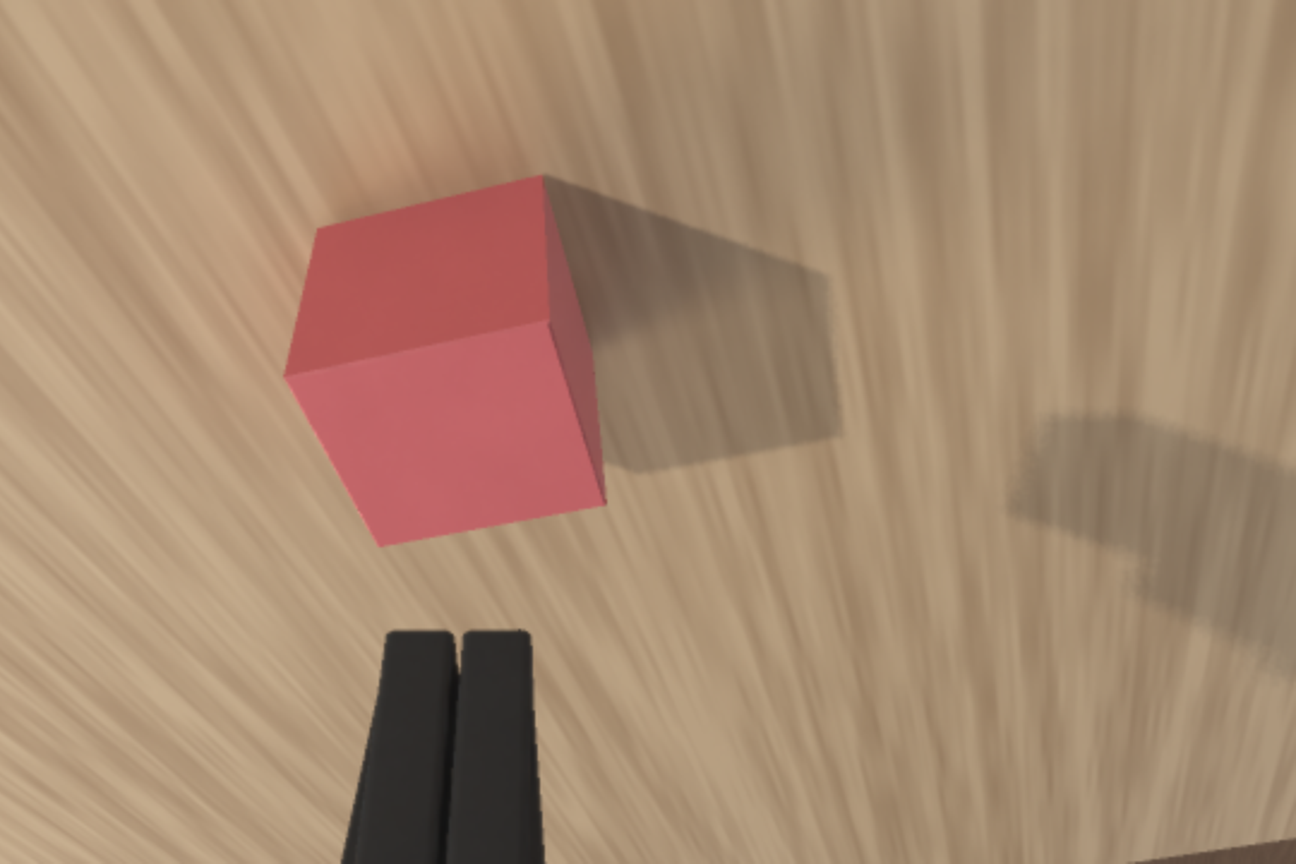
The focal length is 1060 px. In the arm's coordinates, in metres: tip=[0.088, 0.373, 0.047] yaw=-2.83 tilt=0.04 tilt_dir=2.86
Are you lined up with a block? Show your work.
Block: at (450, 366)
Spot straight below the gripper: (474, 414)
Offset right in the picture ~ -0.003 m
Offset up in the picture ~ 0.008 m
Picture right, in the arm's axes = (cos(yaw), sin(yaw)) = (cos(-2.83), sin(-2.83)) = (-0.952, -0.307)
Picture up, in the arm's axes = (-sin(yaw), cos(yaw)) = (0.307, -0.952)
Move = offset right * picture right + offset up * picture up = -0.003 * (-0.952, -0.307) + 0.008 * (0.307, -0.952) = (0.005, -0.007) m
New position = tip + move = (0.088, 0.373) + (0.005, -0.007) = (0.093, 0.366) m
Length of the move = sqrt(0.005**2 + (-0.007)**2) = 0.009 m
Lined up (within 0.02 m)? 0.009 < 0.02, so yes
